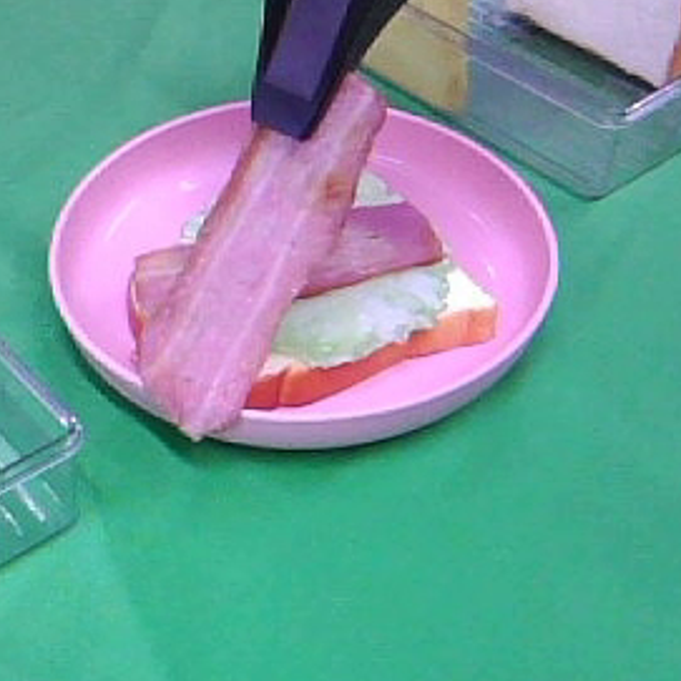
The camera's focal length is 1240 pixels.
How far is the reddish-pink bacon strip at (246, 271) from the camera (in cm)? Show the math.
Real size ≈ 13.4 cm
Edges: (166, 414), (356, 77)
Size in pixels = √((356 - 166)² + (414 - 77)²) = 387 px
Distance from the camera = focal length × real size / size in pixels = 1240 × 13.4 / 387 = 42.9 cm
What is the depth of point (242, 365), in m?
0.447
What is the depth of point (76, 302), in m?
0.512
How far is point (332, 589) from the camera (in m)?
0.441
